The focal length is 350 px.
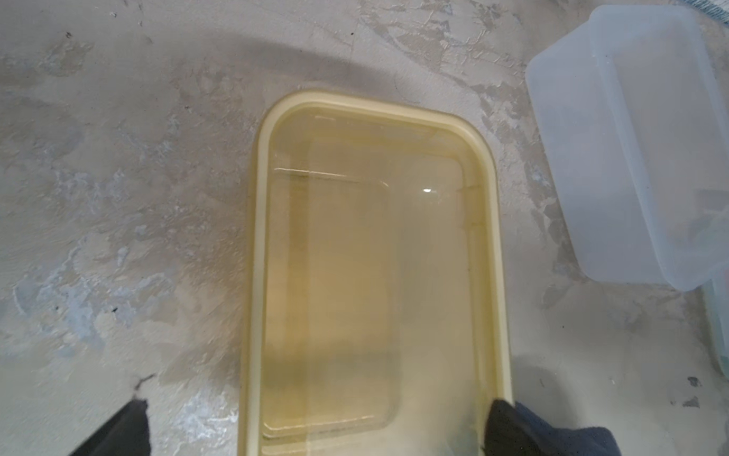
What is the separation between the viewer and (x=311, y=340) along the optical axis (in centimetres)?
20.2

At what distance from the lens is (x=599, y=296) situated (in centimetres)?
32.0

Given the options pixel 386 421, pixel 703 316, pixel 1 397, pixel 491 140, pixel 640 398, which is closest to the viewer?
pixel 1 397

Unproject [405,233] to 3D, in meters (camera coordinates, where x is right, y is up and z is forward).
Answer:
(0.025, -0.003, 0.240)

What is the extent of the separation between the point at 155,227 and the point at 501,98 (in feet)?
0.880

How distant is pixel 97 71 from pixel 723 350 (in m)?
0.550

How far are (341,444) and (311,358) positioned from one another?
0.047 m

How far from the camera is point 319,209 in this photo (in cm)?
21.4

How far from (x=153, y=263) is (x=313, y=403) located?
0.112 m

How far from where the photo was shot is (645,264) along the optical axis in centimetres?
26.9

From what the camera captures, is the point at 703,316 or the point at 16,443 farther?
the point at 703,316

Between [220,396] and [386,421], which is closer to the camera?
[220,396]

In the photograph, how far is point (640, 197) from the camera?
0.263 meters

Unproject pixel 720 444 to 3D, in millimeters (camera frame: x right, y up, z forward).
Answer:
(308, -177, 363)

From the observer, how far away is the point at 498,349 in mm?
177

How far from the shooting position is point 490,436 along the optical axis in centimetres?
10.1

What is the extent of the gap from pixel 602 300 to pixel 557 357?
68 mm

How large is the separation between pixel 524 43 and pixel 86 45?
32.3 centimetres

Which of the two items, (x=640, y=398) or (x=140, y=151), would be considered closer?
(x=140, y=151)

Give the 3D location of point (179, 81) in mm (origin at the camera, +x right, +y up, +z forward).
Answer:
(-104, 77, 184)

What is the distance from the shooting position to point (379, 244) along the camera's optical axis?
230 millimetres

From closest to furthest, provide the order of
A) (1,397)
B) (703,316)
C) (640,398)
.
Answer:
(1,397) < (640,398) < (703,316)

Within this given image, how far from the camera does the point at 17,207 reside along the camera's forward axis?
0.145 meters
